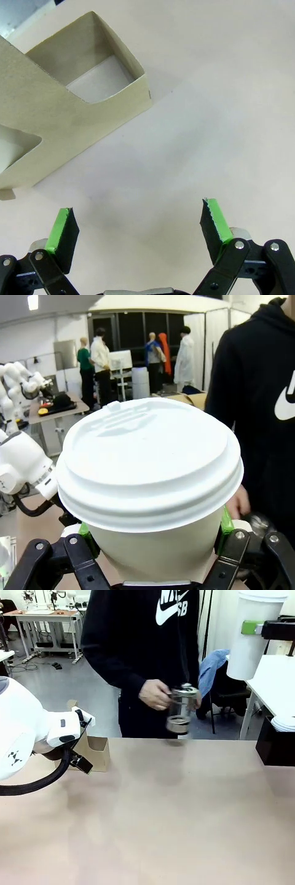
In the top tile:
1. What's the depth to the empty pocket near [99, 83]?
25.8 cm.
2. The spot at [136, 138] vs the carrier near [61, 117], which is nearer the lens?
The carrier near [61, 117].
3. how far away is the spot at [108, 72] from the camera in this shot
25.9 cm.
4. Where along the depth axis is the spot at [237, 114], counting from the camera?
24.3 cm.
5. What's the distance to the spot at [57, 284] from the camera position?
7.5 cm.
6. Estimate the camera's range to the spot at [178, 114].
24.8 cm.
